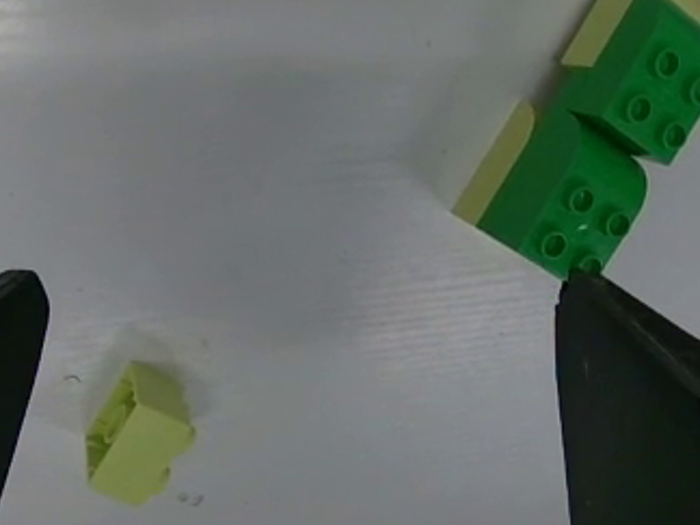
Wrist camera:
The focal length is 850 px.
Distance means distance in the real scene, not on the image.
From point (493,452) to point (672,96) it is 0.156 m.
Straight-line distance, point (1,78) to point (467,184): 0.160 m.
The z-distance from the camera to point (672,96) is 0.264 m.
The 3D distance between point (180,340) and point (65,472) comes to 0.060 m.
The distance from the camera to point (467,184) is 0.305 m.
